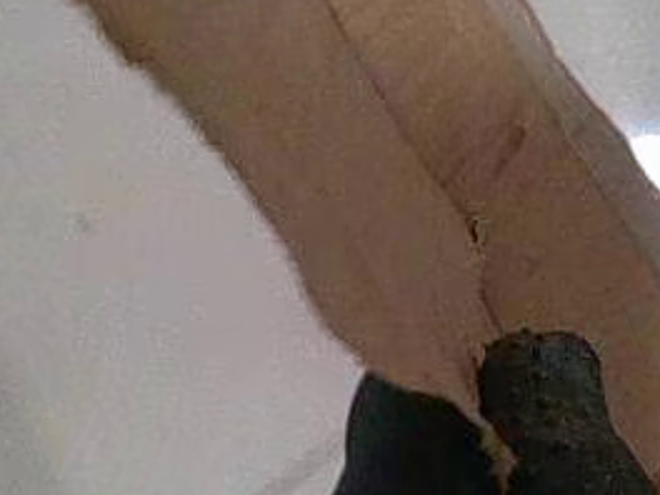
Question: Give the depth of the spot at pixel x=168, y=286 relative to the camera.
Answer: 62.0 cm

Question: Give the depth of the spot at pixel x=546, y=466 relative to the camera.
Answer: 7.1 cm

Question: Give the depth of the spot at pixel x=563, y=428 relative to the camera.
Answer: 7.5 cm

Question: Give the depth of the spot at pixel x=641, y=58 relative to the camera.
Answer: 56.0 cm

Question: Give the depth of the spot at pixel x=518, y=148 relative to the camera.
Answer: 14.9 cm

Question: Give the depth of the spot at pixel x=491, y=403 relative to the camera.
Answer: 8.3 cm

